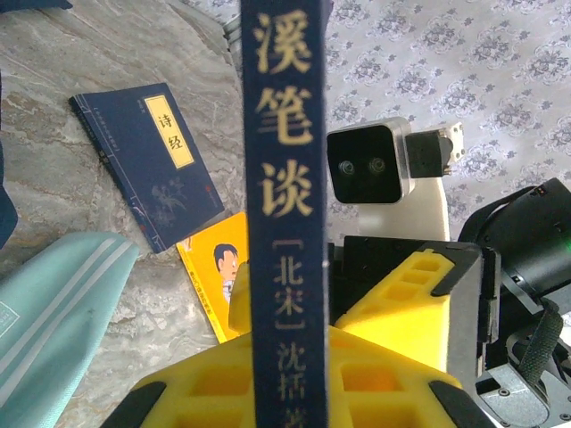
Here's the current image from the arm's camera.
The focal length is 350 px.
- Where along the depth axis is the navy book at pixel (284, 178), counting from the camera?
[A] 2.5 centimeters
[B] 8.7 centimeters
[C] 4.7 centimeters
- [C] 4.7 centimeters
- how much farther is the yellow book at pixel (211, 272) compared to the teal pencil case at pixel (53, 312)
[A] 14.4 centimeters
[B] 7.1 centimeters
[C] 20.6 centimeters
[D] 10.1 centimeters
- [C] 20.6 centimeters
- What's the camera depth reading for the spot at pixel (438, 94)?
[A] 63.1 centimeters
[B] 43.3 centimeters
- [A] 63.1 centimeters
